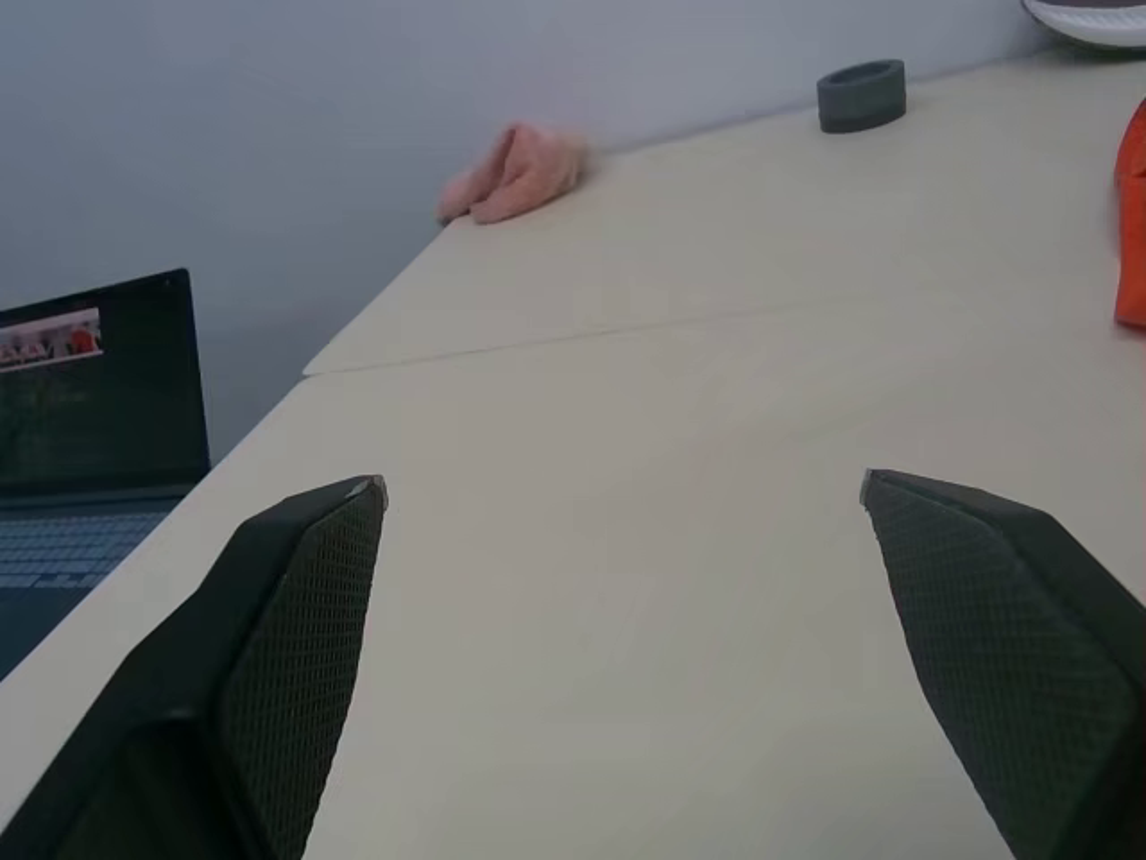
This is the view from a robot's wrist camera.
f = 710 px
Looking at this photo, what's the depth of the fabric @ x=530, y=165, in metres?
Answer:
Measured from the camera, the fabric @ x=530, y=165 is 0.627 m away.
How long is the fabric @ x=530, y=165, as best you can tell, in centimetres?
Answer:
The true length of the fabric @ x=530, y=165, not its pixel size, is 15.7 cm.
